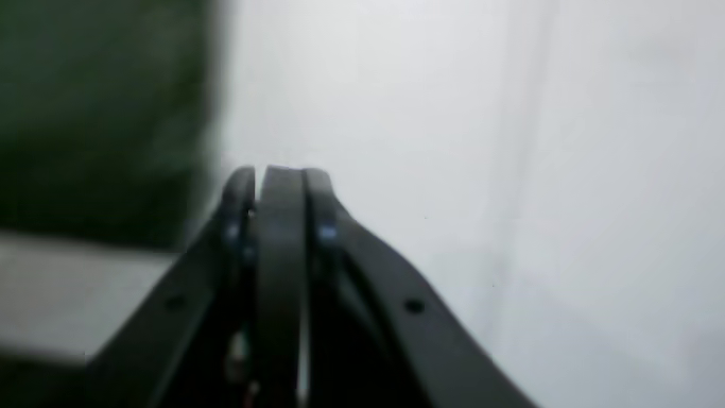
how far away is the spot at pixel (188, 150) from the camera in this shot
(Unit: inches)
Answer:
approx. 7.0 inches
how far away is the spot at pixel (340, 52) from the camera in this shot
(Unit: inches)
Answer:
approx. 6.8 inches
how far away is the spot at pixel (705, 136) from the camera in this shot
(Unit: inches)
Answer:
approx. 7.0 inches
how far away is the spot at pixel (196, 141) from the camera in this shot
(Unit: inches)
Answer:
approx. 6.9 inches
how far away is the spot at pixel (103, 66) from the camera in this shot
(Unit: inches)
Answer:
approx. 6.8 inches
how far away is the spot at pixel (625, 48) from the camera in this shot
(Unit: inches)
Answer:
approx. 6.8 inches
